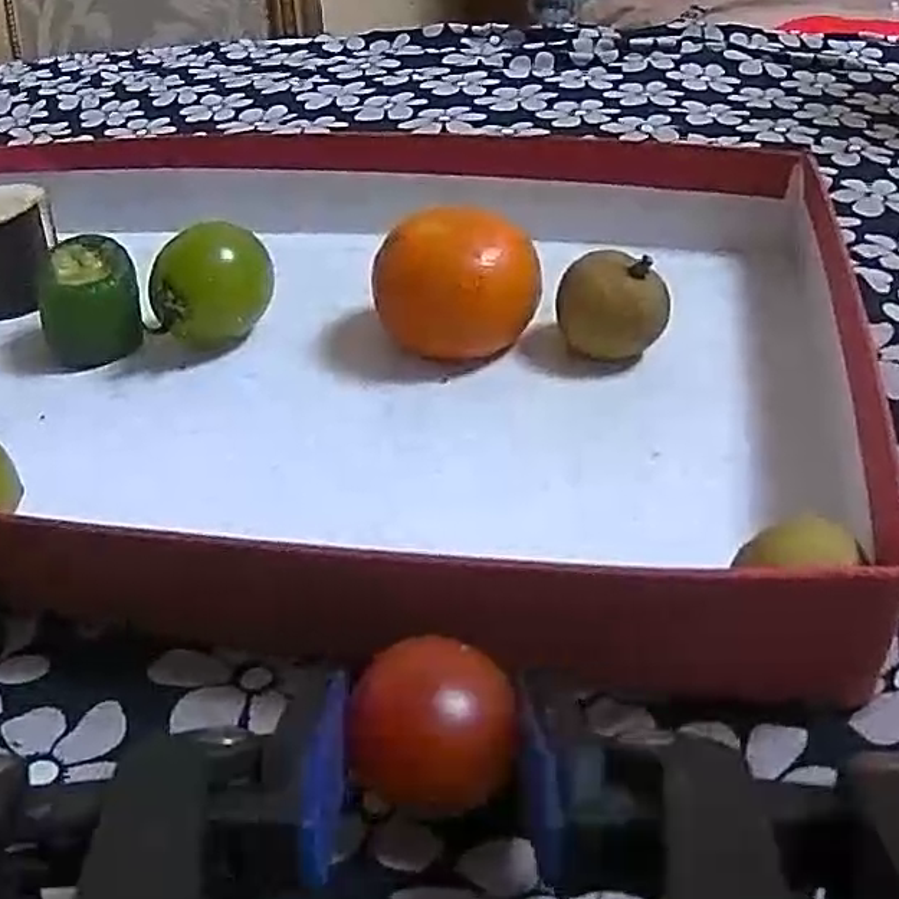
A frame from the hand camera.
> Judging by the image, which way, down or up, should the red tray near (321, 494) go to reach the small orange near (458, 272)?
a. down b. up
b
> Taking the red tray near (321, 494) as reference, does the small orange near (458, 272) lie to the right or left of it in the picture?
a. left b. right
b
> I need to know whether the small orange near (458, 272) is too wide for fingers that open to 10 centimeters. Is it?
a. Yes b. No
b
